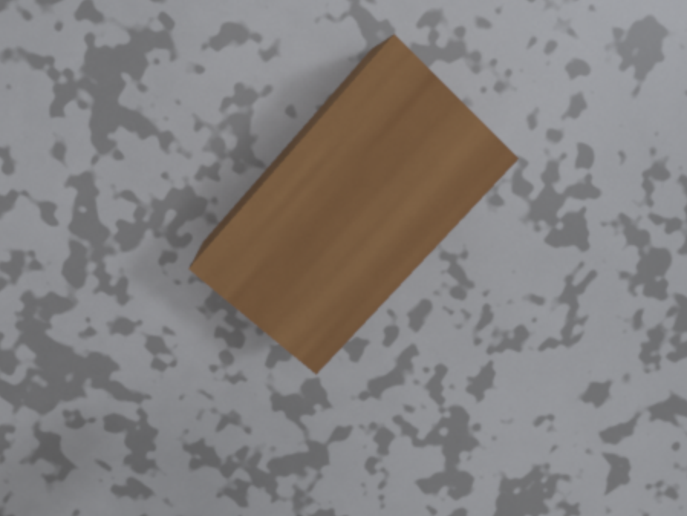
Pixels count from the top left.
How far away does point x=150, y=340 sit from the point where this was shot?
(1) 0.191 metres
(2) 0.090 metres
Answer:
(1)
Nearer to camera: point x=472, y=216, or the block seen at x=352, y=205?
(1) the block seen at x=352, y=205
(2) point x=472, y=216
Answer:
(1)
how far is point x=155, y=204 from the block seen at x=352, y=205 in real life
(1) 0.040 metres
(2) 0.060 metres
(3) 0.089 metres
(4) 0.027 metres
Answer:
(2)
So how far away from us is point x=74, y=424 in this picture?
(1) 0.084 metres
(2) 0.193 metres
(3) 0.127 metres
(4) 0.055 metres
Answer:
(2)
Depth to point x=155, y=204, please.
(1) 0.043 metres
(2) 0.021 metres
(3) 0.089 metres
(4) 0.184 metres
Answer:
(4)
Distance of point x=669, y=78 from the lens?
(1) 0.129 metres
(2) 0.191 metres
Answer:
(2)
What distance is point x=0, y=496 from the camera at?
(1) 0.127 metres
(2) 0.195 metres
Answer:
(2)
